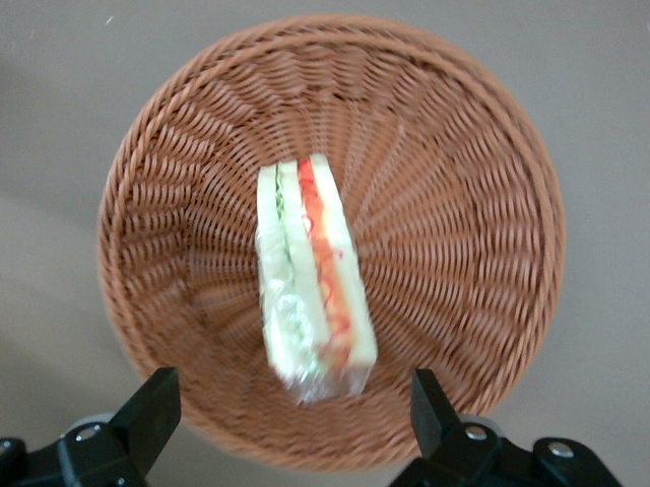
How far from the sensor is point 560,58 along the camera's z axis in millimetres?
278

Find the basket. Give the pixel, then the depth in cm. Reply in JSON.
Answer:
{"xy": [457, 222], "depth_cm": 28.6}

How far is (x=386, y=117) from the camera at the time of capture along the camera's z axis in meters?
0.276

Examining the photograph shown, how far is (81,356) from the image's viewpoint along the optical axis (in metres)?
0.316

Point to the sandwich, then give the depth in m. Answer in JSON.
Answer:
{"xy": [310, 279], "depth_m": 0.231}

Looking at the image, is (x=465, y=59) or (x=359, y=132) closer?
(x=465, y=59)

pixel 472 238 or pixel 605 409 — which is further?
pixel 605 409

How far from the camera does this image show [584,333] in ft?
1.005

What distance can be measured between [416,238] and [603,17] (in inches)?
7.87

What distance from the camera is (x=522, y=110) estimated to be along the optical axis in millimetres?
240

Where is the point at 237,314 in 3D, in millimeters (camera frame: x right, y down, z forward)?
(-69, 49, 298)

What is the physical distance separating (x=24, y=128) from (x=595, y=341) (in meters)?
0.464

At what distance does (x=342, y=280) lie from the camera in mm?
233

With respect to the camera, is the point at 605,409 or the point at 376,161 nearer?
the point at 376,161

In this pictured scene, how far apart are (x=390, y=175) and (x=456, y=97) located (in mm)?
67

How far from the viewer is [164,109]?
0.236m

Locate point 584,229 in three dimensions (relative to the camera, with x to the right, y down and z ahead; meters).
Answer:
(0.193, -0.014, 0.295)

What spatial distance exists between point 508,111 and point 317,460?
26.0cm

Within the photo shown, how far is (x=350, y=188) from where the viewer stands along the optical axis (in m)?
0.288
